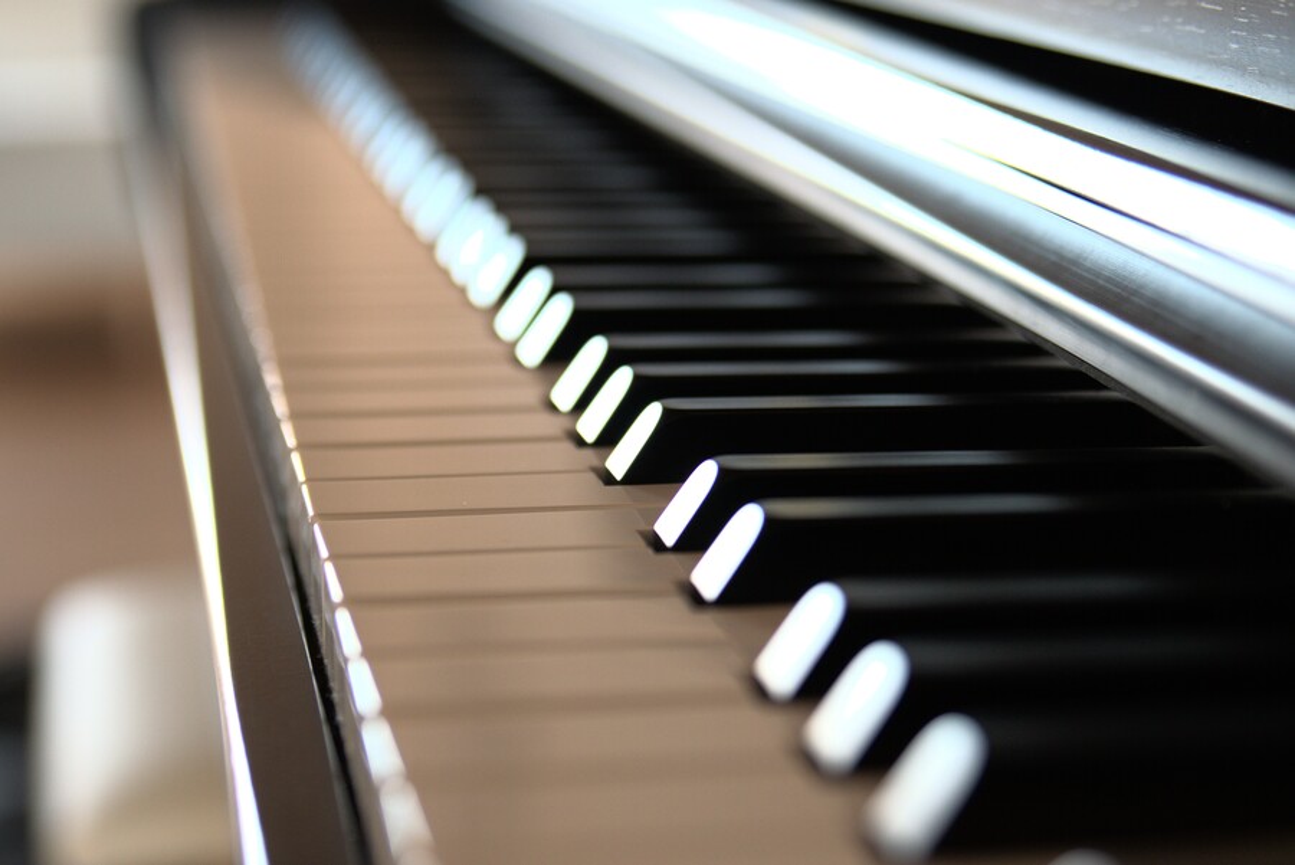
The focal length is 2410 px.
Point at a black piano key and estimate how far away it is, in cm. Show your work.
Position in the image: (931, 474)
Edge pixels: (676, 495), (1251, 478)
Size in pixels = sqrt((1251 - 676)^2 + (495 - 478)^2) = 575 px
Physical size ≈ 8.8 cm
Distance = focal length * physical size / size in pixels = 2410 * 8.8 / 575 = 36.9 cm
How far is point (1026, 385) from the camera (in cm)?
41.5
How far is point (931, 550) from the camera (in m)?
0.343
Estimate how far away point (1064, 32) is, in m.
0.423
